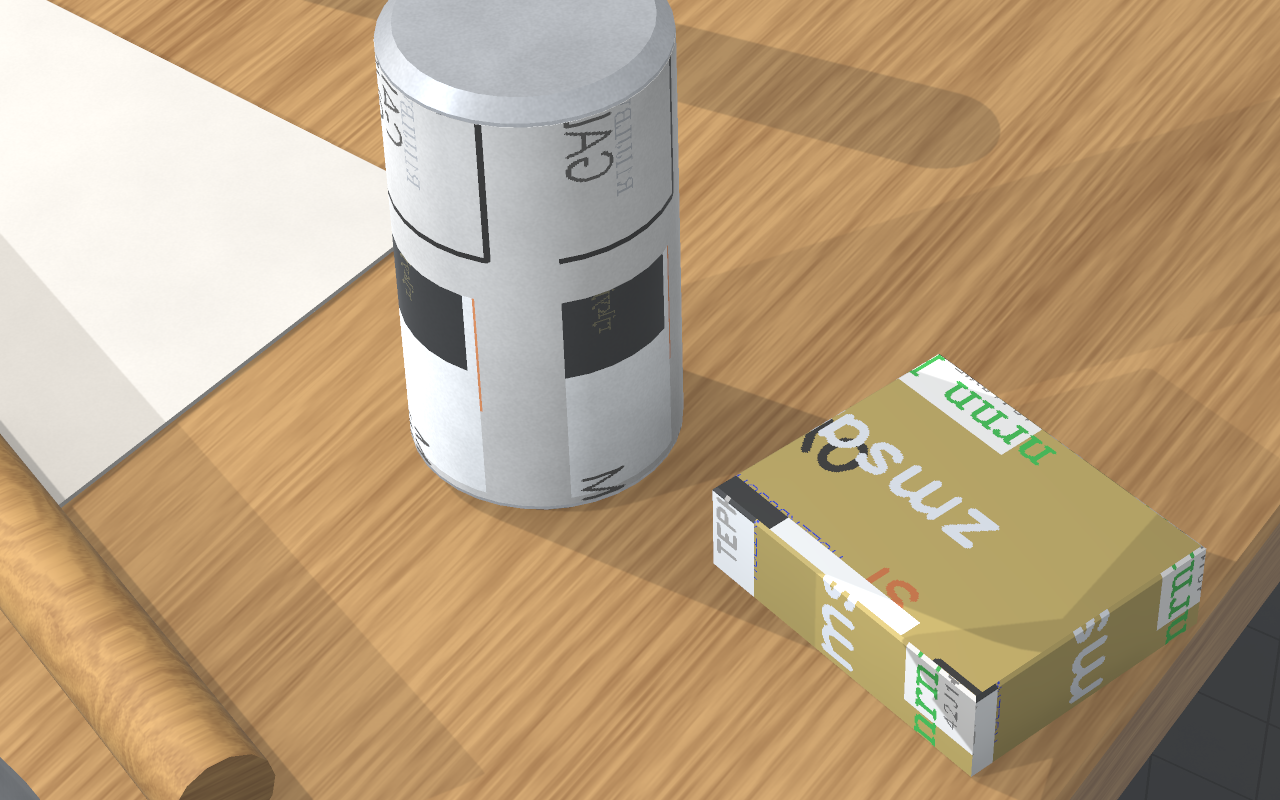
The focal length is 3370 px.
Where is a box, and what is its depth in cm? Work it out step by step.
Position in the image: (957, 561)
Opposite edges: (809, 431), (1110, 681)
Span in the image = sqrt((1110 - 809)**2 + (681 - 431)**2) = 391 px
Physical span ~ 9.0 cm
Depth = focal length * physical span / span in the image = 3370 * 9.0 / 391 = 77.6 cm
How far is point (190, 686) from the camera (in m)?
0.722
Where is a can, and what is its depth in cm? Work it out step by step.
Position in the image: (535, 240)
Opposite edges: (394, 256), (679, 250)
Span in the image = sqrt((679 - 394)**2 + (256 - 250)**2) = 285 px
Physical span ~ 6.5 cm
Depth = focal length * physical span / span in the image = 3370 * 6.5 / 285 = 76.9 cm
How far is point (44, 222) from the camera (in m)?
0.876
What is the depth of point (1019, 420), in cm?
77.7
